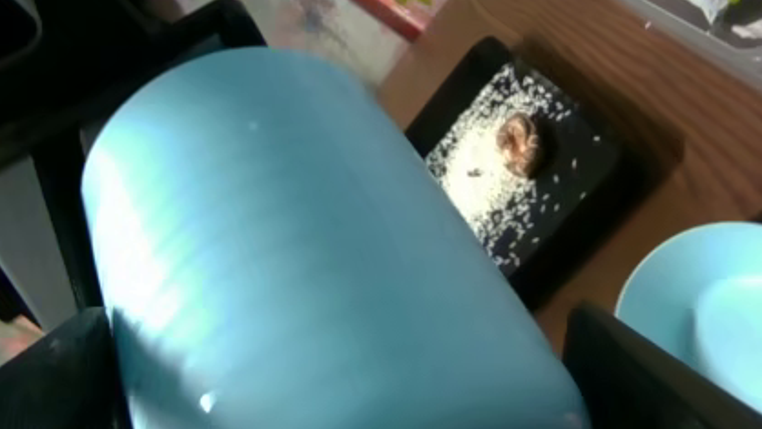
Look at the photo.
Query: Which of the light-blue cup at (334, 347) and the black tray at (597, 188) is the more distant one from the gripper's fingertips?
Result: the black tray
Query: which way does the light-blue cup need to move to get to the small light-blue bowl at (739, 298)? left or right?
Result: right
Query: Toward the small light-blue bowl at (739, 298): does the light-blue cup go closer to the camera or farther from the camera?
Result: farther
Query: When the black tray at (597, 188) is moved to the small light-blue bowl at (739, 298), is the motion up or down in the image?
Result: down
